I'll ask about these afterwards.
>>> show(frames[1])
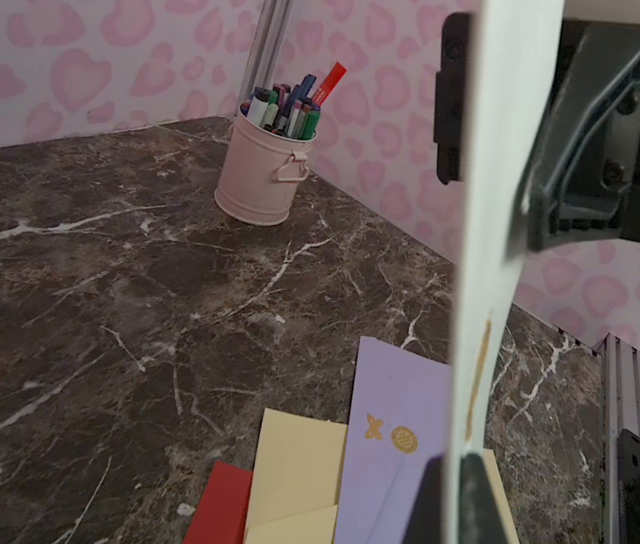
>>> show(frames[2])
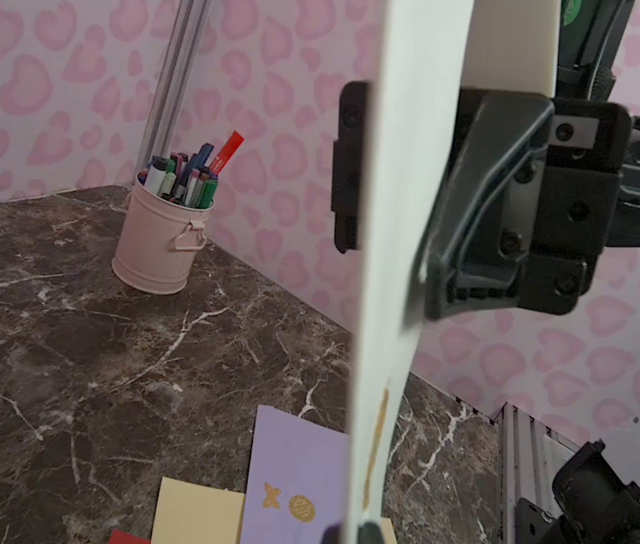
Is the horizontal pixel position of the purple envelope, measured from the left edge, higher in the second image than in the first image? No
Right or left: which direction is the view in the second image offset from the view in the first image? Right
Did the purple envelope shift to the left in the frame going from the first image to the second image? Yes
